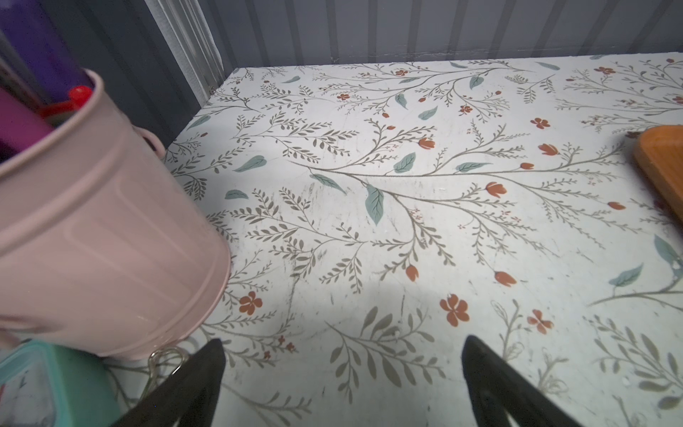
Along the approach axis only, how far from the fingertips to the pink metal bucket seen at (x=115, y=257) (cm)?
2.5 cm or so.
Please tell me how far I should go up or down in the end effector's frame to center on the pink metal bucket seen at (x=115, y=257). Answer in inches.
You'd move 0.9 in up.
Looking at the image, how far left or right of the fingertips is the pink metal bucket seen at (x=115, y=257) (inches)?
That's 4.0 in left.
